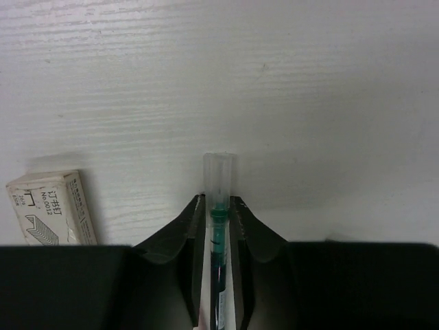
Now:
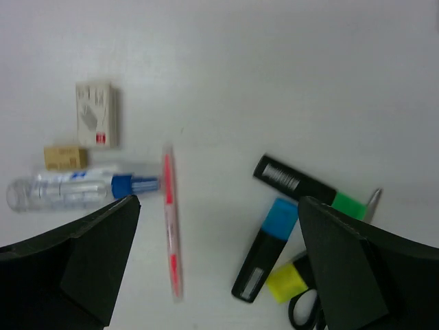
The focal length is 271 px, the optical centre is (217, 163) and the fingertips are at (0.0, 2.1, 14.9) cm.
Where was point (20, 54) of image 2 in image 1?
out of view
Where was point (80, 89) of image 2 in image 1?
[16, 192]
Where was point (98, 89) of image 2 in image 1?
[46, 190]
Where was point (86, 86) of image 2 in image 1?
[25, 189]
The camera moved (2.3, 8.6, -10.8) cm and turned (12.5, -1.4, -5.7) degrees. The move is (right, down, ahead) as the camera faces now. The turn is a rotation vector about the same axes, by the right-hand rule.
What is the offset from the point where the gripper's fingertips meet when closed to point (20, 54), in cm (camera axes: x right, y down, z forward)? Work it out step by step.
Same point in image 1: out of view, so can't triangulate
Estimated depth: about 24.1 cm
Right of the camera: about -17.8 cm
Down from the camera: about -9.8 cm
From the fingertips = (right, down, depth) - fingertips = (-17.8, -9.8, 24.1) - (0.0, 2.1, 14.9) = (-17.8, -11.9, 9.2) cm
Between the fingers? no
